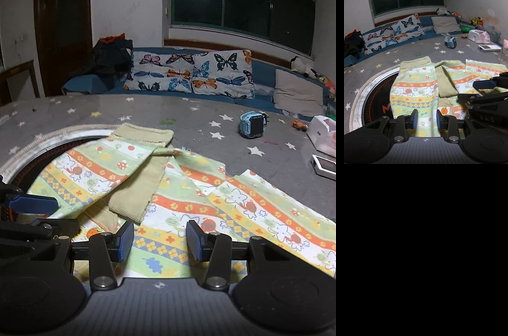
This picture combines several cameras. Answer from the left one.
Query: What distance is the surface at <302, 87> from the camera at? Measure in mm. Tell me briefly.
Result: The depth of the surface at <302, 87> is 1446 mm.
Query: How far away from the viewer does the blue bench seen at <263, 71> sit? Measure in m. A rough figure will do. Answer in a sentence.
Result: The distance between the lens and the blue bench seen at <263, 71> is 1.56 m.
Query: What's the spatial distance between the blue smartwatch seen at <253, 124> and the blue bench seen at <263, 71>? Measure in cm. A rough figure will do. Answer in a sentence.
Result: The blue smartwatch seen at <253, 124> and the blue bench seen at <263, 71> sit about 172 cm from each other.
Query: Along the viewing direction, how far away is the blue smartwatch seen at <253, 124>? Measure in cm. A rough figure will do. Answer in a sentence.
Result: The depth of the blue smartwatch seen at <253, 124> is 31 cm.
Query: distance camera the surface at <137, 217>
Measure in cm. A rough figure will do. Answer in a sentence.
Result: From where the picture was taken, the surface at <137, 217> is about 18 cm away.
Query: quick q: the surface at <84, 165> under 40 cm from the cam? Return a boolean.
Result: true
